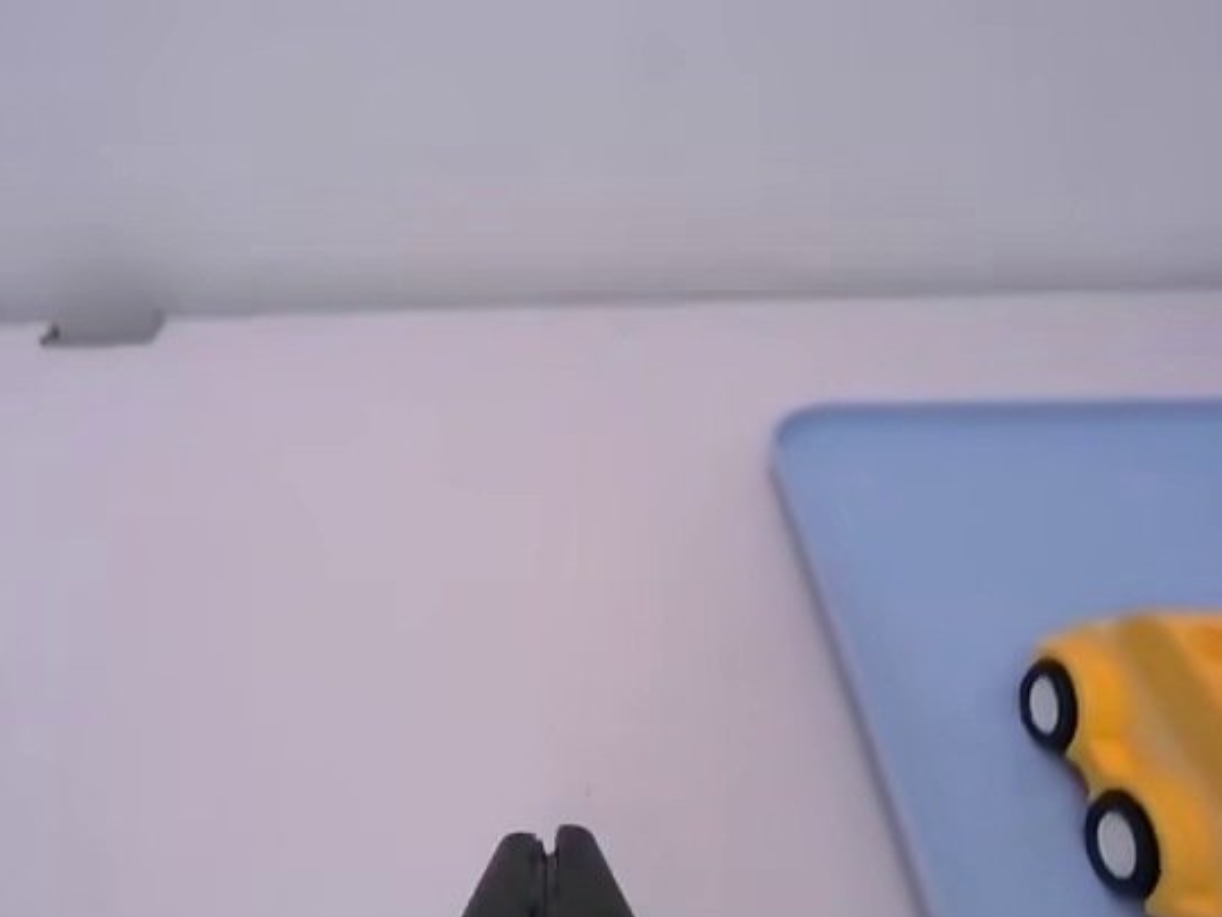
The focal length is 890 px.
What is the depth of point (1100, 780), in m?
0.252
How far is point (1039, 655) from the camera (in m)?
0.286
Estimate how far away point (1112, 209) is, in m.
0.535
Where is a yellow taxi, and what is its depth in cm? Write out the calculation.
Location: (1175, 757)
Endpoints: (1142, 616), (1142, 900)
Span in the image = 900 - 616 = 284 px
Actual span ≈ 7.9 cm
Depth = focal length × actual span / span in the image = 890 × 7.9 / 284 = 24.8 cm
